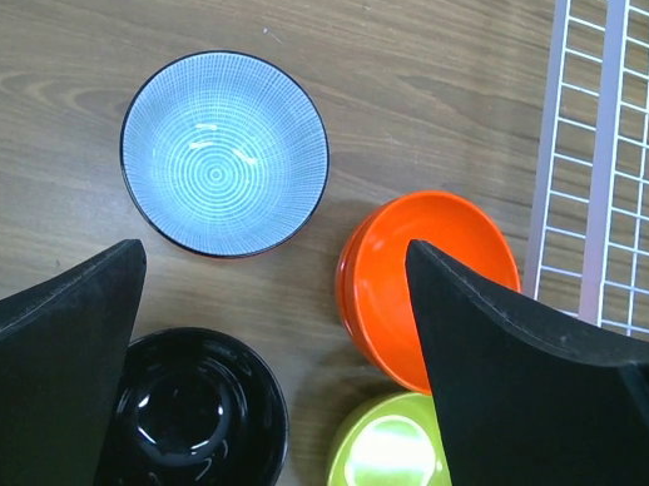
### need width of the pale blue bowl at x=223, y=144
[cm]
11.1

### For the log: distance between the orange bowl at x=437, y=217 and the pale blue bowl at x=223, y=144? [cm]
13.7

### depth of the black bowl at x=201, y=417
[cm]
29.5

